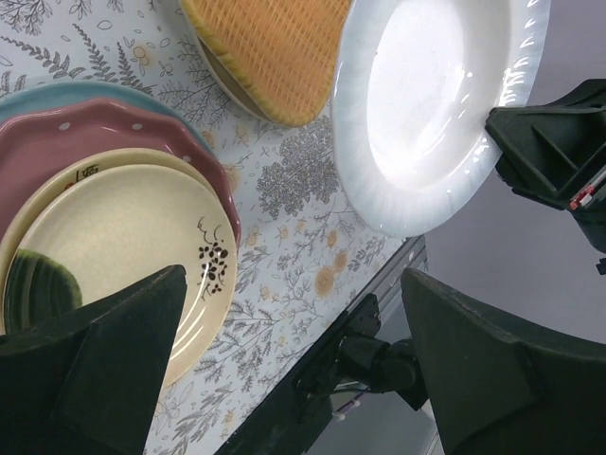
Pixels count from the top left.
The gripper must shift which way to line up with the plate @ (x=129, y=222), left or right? Left
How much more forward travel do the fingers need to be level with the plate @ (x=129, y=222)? 70 millimeters
